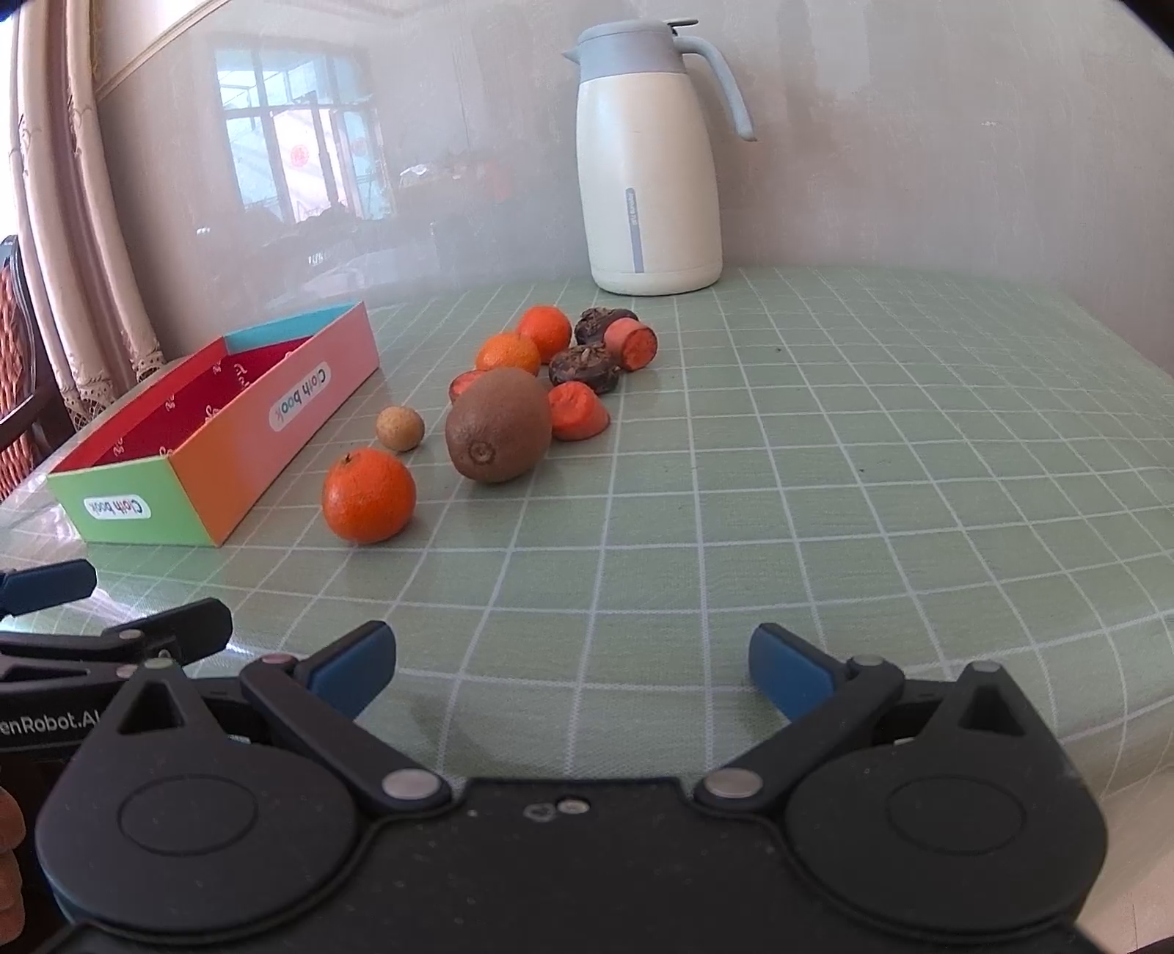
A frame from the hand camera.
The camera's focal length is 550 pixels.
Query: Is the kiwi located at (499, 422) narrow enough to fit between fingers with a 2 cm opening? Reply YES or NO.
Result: NO
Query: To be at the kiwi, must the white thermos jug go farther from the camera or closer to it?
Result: Closer
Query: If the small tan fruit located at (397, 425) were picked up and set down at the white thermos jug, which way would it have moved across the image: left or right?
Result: Right
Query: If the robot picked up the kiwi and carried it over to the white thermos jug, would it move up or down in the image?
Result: Up
